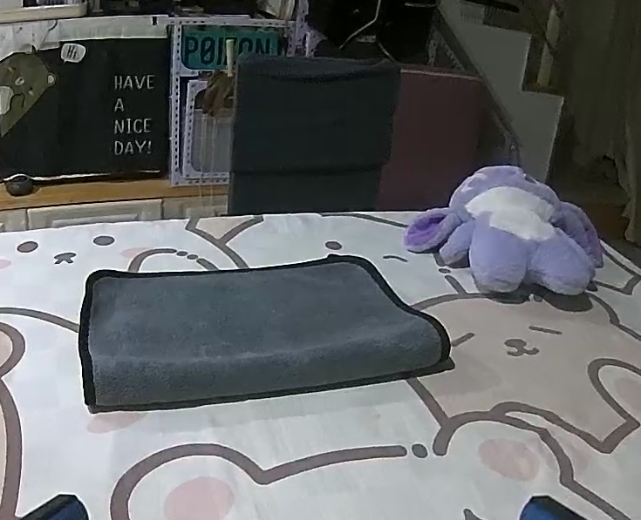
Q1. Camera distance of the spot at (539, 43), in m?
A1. 2.448 metres

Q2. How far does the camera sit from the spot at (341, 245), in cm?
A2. 75.6 centimetres

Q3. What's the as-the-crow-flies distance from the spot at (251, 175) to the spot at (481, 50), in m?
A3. 1.375 metres

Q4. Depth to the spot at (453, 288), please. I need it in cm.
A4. 68.8 centimetres

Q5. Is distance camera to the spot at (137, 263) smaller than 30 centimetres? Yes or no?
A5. no

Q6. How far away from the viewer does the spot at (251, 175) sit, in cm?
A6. 140.2 centimetres

